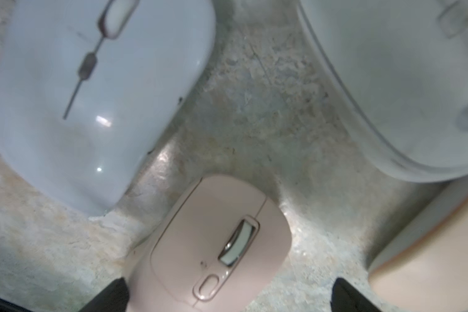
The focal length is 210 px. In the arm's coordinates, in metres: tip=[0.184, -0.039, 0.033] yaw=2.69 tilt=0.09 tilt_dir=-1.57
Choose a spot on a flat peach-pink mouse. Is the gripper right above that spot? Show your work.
Flat peach-pink mouse: pixel (449, 251)
Where the gripper would land: (228, 285)
Offset right in the image ~ 0.101 m
Offset up in the image ~ 0.014 m
Image right, in the arm's axes = (cos(yaw), sin(yaw)) = (cos(2.69), sin(2.69)) = (-0.900, 0.436)
Image up, in the arm's axes = (-sin(yaw), cos(yaw)) = (-0.436, -0.900)
Move = offset right * image right + offset up * image up = 0.101 * (-0.900, 0.436) + 0.014 * (-0.436, -0.900) = (-0.097, 0.031) m
Goal = tip + move = (0.184, -0.039) + (-0.097, 0.031) = (0.087, -0.008) m
Length of the move = sqrt((-0.097)**2 + 0.031**2) = 0.102 m
Lined up (within 0.02 m)? 0.102 >= 0.02, so no
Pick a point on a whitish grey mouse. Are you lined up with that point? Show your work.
Whitish grey mouse: pixel (417, 74)
Where the gripper would land: (228, 285)
Offset right in the image ~ 0.056 m
Offset up in the image ~ 0.083 m
Image right, in the arm's axes = (cos(yaw), sin(yaw)) = (cos(2.69), sin(2.69)) = (-0.900, 0.436)
Image up, in the arm's axes = (-sin(yaw), cos(yaw)) = (-0.436, -0.900)
Move = offset right * image right + offset up * image up = 0.056 * (-0.900, 0.436) + 0.083 * (-0.436, -0.900) = (-0.087, -0.050) m
Goal = tip + move = (0.184, -0.039) + (-0.087, -0.050) = (0.097, -0.089) m
Length of the move = sqrt((-0.087)**2 + (-0.050)**2) = 0.100 m
Lined up (within 0.02 m)? 0.100 >= 0.02, so no
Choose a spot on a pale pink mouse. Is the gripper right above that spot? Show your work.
Pale pink mouse: pixel (208, 261)
Where the gripper would land: (228, 285)
Offset right in the image ~ -0.008 m
Offset up in the image ~ 0.014 m
Image right, in the arm's axes = (cos(yaw), sin(yaw)) = (cos(2.69), sin(2.69)) = (-0.900, 0.436)
Image up, in the arm's axes = (-sin(yaw), cos(yaw)) = (-0.436, -0.900)
Move = offset right * image right + offset up * image up = -0.008 * (-0.900, 0.436) + 0.014 * (-0.436, -0.900) = (0.001, -0.016) m
Goal = tip + move = (0.184, -0.039) + (0.001, -0.016) = (0.185, -0.055) m
Length of the move = sqrt(0.001**2 + (-0.016)**2) = 0.016 m
Lined up (within 0.02 m)? 0.016 < 0.02, so yes
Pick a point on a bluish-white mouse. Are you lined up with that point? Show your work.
Bluish-white mouse: pixel (103, 84)
Where the gripper would land: (228, 285)
Offset right in the image ~ -0.040 m
Offset up in the image ~ 0.081 m
Image right, in the arm's axes = (cos(yaw), sin(yaw)) = (cos(2.69), sin(2.69)) = (-0.900, 0.436)
Image up, in the arm's axes = (-sin(yaw), cos(yaw)) = (-0.436, -0.900)
Move = offset right * image right + offset up * image up = -0.040 * (-0.900, 0.436) + 0.081 * (-0.436, -0.900) = (0.001, -0.090) m
Goal = tip + move = (0.184, -0.039) + (0.001, -0.090) = (0.185, -0.129) m
Length of the move = sqrt(0.001**2 + (-0.090)**2) = 0.090 m
Lined up (within 0.02 m)? 0.090 >= 0.02, so no
